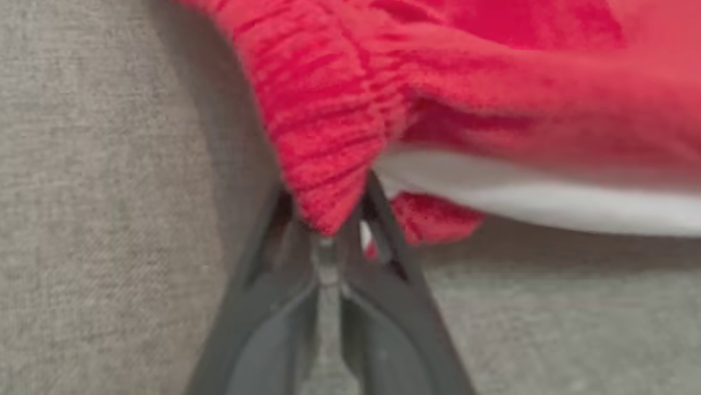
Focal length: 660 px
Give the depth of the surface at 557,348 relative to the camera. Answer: 13.9 cm.
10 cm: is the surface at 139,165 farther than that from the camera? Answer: Yes
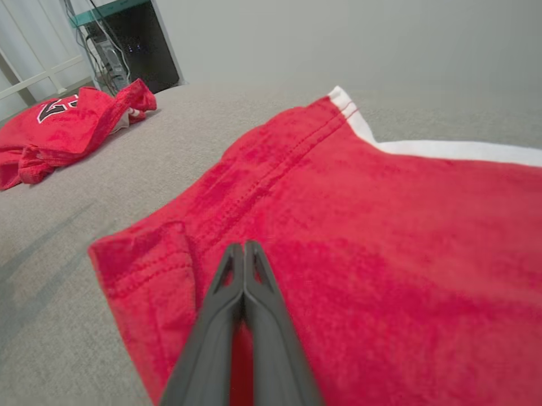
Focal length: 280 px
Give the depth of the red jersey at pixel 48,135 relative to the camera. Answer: 32.0 cm.
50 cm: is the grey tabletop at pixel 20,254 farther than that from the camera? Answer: No
